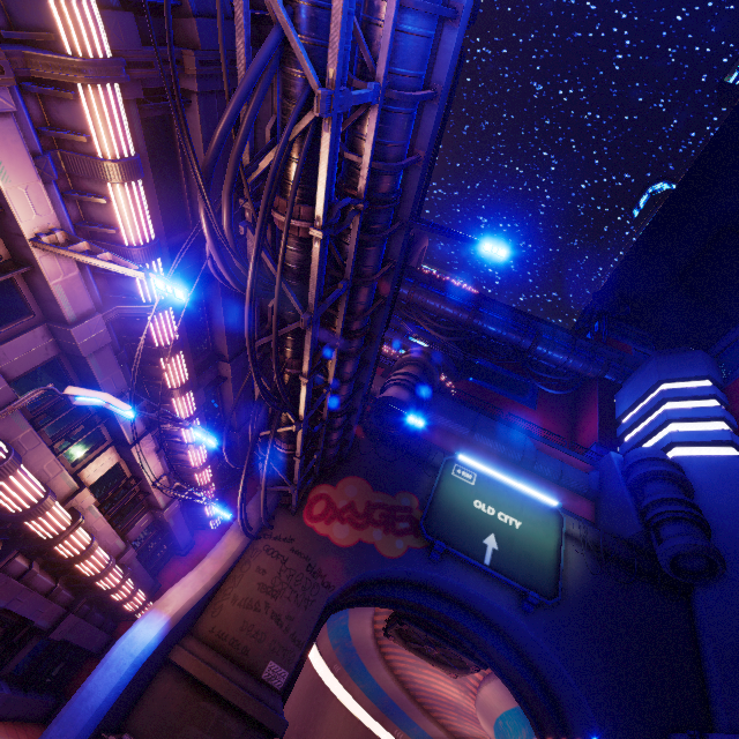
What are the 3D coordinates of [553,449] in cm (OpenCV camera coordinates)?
(1436, 626, 2881)

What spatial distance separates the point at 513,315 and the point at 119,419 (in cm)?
4366

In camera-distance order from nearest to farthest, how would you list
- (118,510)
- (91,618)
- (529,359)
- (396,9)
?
1. (396,9)
2. (118,510)
3. (91,618)
4. (529,359)

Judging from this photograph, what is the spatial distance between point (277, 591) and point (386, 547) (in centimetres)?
569

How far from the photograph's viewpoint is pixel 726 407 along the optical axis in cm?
2867

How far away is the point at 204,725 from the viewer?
44.2 feet

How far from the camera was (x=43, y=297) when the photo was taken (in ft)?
26.1

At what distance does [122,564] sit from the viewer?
14.2 meters

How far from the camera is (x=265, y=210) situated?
7203 millimetres

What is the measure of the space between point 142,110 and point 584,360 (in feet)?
150

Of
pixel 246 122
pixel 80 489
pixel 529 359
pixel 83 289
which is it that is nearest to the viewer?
pixel 246 122

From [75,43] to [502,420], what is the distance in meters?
30.0

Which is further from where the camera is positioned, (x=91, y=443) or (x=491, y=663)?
(x=491, y=663)

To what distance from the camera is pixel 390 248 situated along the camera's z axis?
42.0 feet

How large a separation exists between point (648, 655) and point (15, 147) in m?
29.1

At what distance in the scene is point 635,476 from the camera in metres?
23.1

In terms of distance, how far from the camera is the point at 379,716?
36281 millimetres

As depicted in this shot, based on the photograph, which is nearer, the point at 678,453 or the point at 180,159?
the point at 180,159

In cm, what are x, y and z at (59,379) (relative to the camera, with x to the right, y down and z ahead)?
(-800, 25, 954)

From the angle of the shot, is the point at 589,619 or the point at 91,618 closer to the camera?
the point at 91,618

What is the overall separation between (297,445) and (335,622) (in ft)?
57.4

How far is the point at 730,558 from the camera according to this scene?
20.6 meters

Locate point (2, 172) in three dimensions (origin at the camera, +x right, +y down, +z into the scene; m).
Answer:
(-6.19, -3.32, 6.23)
